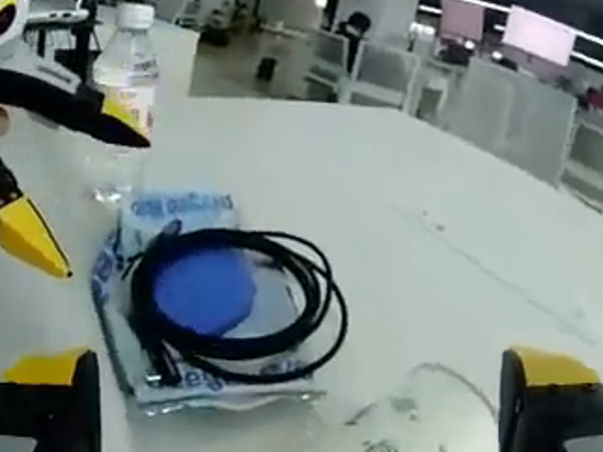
Question: Under 0.7 m from the camera, the spot at pixel (101, 155)?
Answer: yes

Question: Tell me how far into the scene the spot at pixel (174, 271) sits, measured from the camera. Give it in meters. Digits only.
Answer: 0.260

Question: Hey, which is nearer the camera, the spot at pixel (439, 223) or the spot at pixel (70, 316)?
Answer: spot at pixel (70, 316)

Question: The spot at pixel (448, 32) and the spot at pixel (185, 42): distance in meters? Digits only.
Answer: 2.573

Question: What's the distance to the spot at pixel (185, 42) from the camera position in meters? Digits only.
Answer: 1.821

Question: If you measured from the camera, would the spot at pixel (448, 32) or the spot at pixel (260, 447) be closer?
Answer: spot at pixel (260, 447)

